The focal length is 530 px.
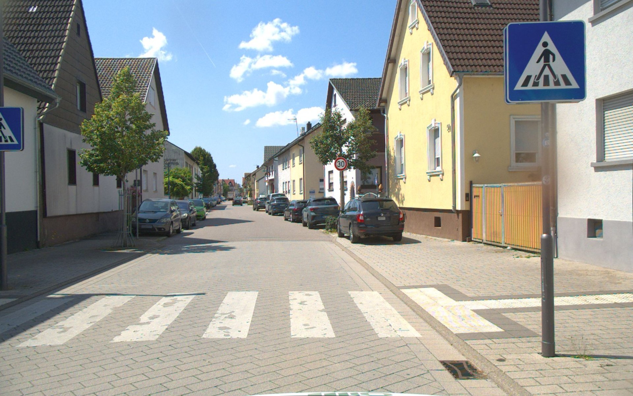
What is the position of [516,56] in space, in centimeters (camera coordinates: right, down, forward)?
(189, -127, 515)

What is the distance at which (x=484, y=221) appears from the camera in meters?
16.4

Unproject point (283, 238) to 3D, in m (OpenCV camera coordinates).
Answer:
(-1.56, 1.66, 21.39)

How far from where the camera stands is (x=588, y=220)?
11.4 metres

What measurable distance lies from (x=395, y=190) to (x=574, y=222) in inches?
467

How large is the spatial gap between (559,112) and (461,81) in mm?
4770

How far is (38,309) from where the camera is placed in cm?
812

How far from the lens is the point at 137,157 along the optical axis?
59.2ft

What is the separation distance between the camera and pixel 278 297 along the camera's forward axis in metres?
8.50

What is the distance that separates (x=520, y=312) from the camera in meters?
7.08

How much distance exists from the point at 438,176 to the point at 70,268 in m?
12.1

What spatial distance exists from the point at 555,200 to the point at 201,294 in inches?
335

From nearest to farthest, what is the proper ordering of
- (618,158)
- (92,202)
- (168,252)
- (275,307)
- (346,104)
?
1. (275,307)
2. (618,158)
3. (168,252)
4. (92,202)
5. (346,104)

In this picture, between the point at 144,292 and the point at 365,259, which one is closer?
the point at 144,292

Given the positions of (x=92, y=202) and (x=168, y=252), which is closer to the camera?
(x=168, y=252)

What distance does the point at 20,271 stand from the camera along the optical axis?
1227 centimetres

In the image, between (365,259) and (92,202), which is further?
(92,202)

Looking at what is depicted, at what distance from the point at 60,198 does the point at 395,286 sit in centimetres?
1386

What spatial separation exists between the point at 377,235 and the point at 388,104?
8.68 metres

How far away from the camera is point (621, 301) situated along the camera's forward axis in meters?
7.54

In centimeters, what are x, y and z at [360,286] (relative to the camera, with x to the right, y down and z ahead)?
(71, 157, 958)

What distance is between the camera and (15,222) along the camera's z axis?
15486 mm

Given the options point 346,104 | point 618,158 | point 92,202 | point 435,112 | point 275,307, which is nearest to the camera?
point 275,307
